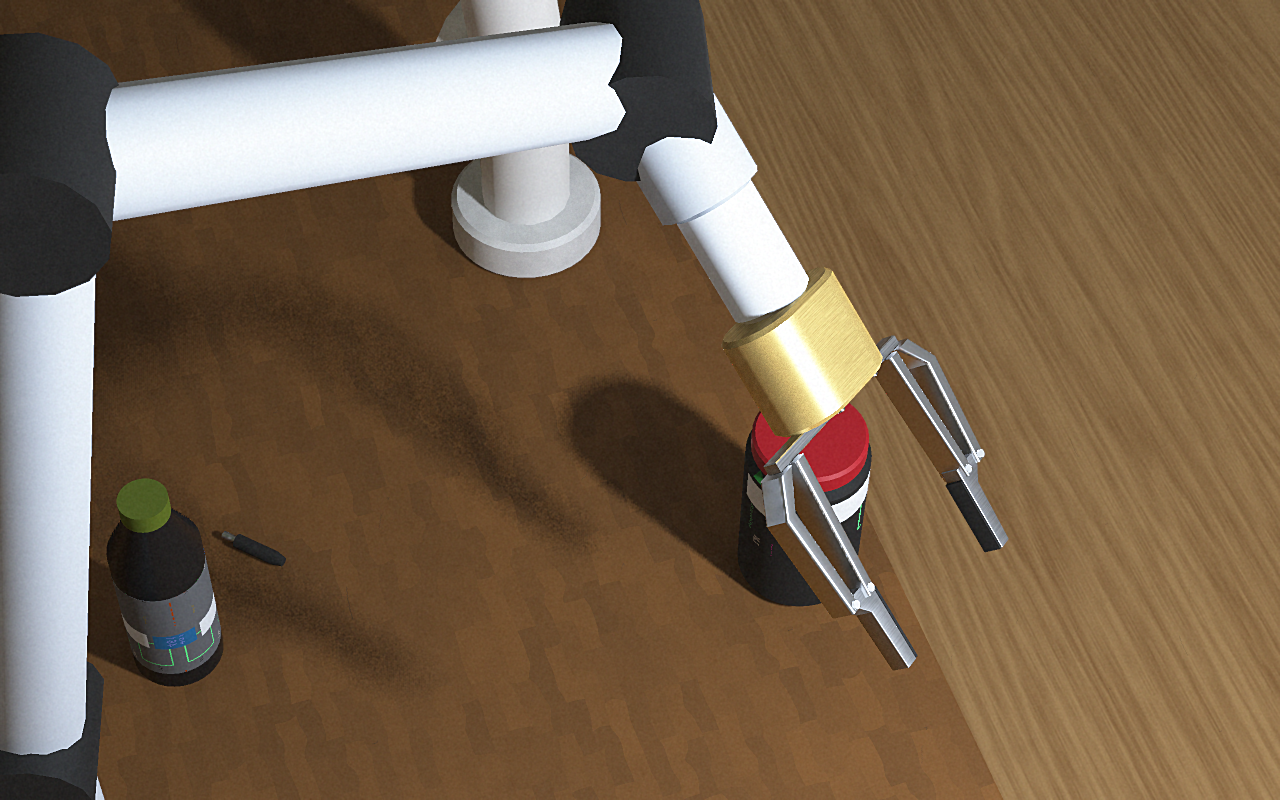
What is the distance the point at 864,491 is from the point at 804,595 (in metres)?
0.091

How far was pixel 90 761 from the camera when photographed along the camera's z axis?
1.299 m

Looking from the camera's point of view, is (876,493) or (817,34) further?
(817,34)

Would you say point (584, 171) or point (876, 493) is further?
point (876, 493)

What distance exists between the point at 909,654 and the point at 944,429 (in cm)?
12.6

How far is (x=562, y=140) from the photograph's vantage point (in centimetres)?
115.6

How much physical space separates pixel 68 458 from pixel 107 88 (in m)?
0.190

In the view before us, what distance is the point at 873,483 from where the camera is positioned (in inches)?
96.73

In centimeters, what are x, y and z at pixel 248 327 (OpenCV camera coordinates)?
(-27.5, -5.1, 173.6)

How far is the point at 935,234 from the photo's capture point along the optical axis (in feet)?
8.756

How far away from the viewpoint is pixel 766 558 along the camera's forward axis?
155.9 cm

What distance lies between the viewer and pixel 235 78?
1.028m

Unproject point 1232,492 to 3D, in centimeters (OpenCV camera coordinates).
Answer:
(59.0, 9.2, 245.6)

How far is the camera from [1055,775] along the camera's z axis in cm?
225.1

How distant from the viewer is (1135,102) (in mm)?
2800

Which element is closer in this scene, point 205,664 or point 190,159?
point 190,159

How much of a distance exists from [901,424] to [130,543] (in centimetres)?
119.5
